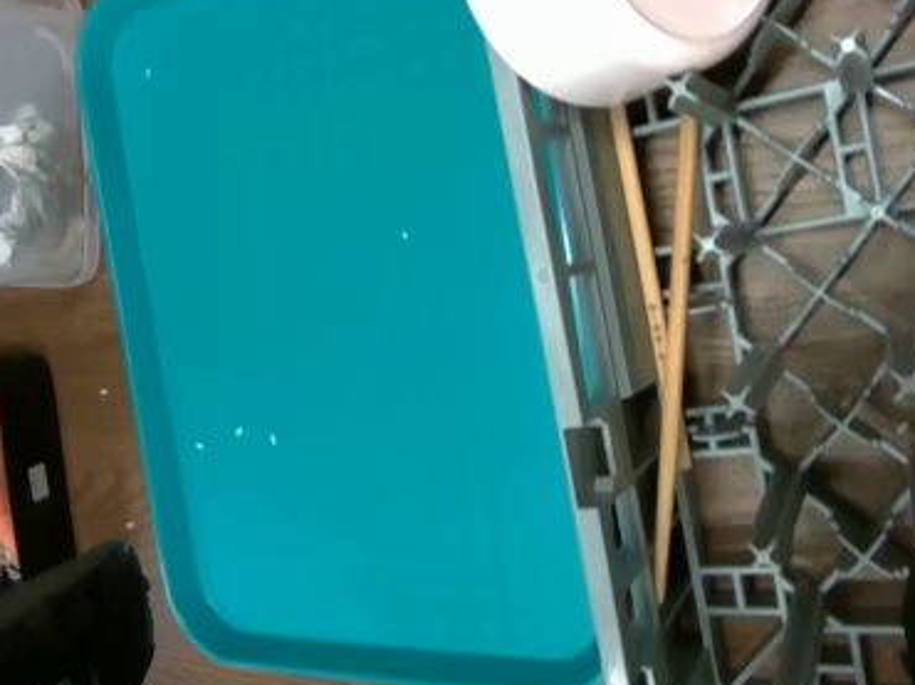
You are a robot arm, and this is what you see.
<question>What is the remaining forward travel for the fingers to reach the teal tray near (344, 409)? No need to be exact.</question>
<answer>30 centimeters</answer>
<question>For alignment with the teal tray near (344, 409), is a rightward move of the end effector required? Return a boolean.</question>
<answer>false</answer>
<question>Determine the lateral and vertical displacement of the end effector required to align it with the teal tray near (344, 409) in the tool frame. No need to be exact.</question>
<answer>left by 10 centimeters, down by 17 centimeters</answer>
